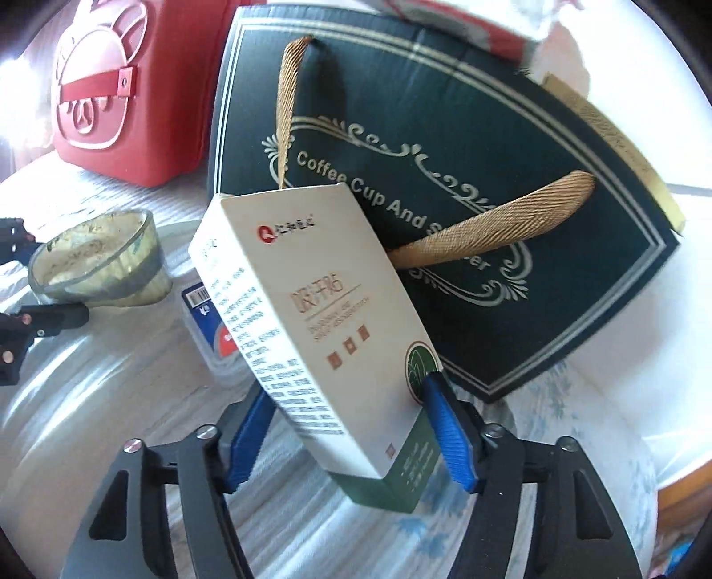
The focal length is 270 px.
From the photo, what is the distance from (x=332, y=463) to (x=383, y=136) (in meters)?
0.142

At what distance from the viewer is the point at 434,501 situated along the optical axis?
0.415 ft

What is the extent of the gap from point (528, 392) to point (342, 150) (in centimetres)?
24.5

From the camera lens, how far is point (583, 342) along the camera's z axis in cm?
11.7

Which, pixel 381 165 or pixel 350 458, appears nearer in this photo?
pixel 350 458

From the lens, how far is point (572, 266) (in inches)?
3.87

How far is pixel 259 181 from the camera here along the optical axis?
154mm

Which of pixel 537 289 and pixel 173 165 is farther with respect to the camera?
pixel 173 165

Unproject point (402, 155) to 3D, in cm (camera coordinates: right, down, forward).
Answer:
(2.3, -6.7, 10.9)

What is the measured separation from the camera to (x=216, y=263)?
8.4 centimetres

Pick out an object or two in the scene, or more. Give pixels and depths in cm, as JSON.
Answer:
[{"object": "box", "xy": [312, 339], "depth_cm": 8.5}]

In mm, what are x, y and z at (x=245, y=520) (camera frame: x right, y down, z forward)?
(-50, 103, 94)

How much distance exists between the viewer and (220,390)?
0.132 metres

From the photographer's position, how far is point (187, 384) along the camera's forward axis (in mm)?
127

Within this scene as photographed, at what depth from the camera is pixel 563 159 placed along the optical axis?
73 millimetres

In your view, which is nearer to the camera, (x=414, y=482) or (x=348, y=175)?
(x=414, y=482)

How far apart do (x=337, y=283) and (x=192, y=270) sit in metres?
0.131

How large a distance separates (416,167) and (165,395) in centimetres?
17.0
